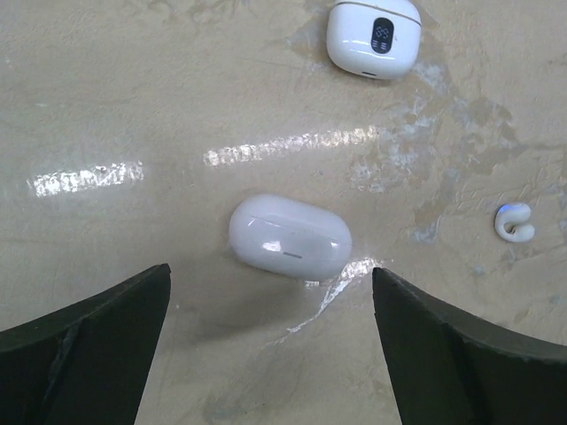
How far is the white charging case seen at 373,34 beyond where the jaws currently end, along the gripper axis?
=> 11 cm.
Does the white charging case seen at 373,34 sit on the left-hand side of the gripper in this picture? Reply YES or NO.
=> NO.
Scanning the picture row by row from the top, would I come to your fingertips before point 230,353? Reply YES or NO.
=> YES.
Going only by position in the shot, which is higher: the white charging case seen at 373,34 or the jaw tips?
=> The white charging case seen at 373,34.
